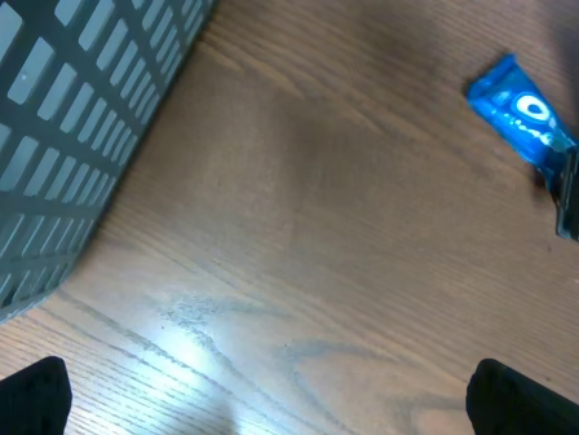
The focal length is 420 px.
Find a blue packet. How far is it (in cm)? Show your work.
Location: (505, 99)
Opposite edges: (506, 139), (548, 104)
Size in pixels = √((548 − 506)² + (139 − 104)²) = 55 px
Real size ≈ 4.4 cm
Depth = focal length × real size ÷ size in pixels = 420 × 4.4 ÷ 55 = 33.6 cm
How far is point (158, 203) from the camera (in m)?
0.364
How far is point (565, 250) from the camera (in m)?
0.376
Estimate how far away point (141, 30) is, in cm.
23.8
